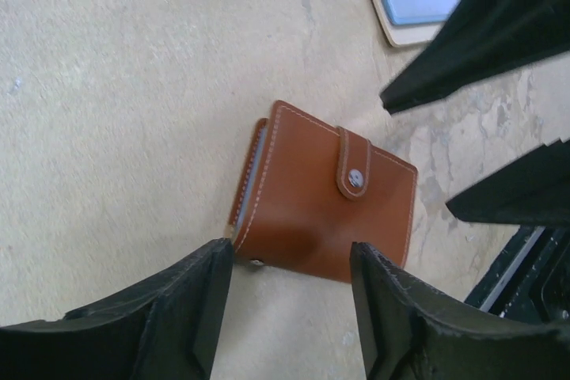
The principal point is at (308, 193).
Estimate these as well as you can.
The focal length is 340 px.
Tell me the coordinates of the bare silver stud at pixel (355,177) in the camera's frame of reference, where the axes are x right, y down, z forward, in metres. -> (0.025, -0.008, 0.178)
